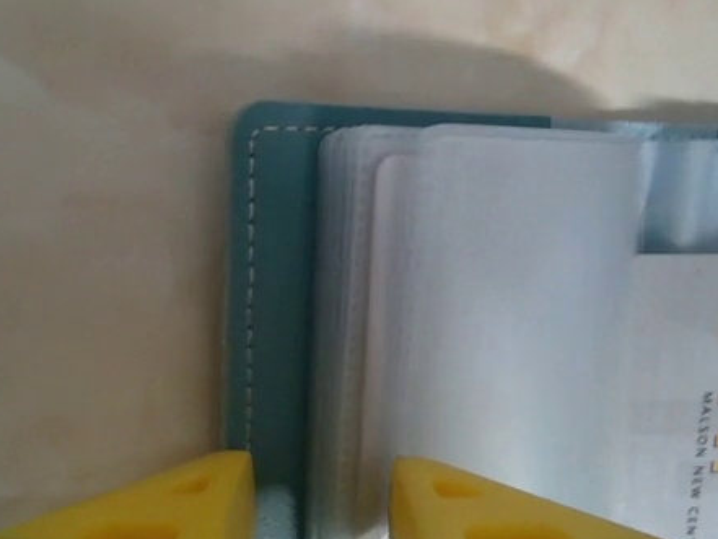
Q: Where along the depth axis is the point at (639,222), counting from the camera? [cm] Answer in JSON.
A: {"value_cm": 11.8}
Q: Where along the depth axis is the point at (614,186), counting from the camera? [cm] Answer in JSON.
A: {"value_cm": 11.1}
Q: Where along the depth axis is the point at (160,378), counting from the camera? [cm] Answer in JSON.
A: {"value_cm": 9.2}
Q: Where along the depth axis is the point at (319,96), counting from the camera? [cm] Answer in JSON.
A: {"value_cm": 9.5}
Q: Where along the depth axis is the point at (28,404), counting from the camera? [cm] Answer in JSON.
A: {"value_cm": 8.3}
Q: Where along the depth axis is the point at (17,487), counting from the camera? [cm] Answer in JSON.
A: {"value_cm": 8.5}
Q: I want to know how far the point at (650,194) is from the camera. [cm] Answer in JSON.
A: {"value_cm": 11.9}
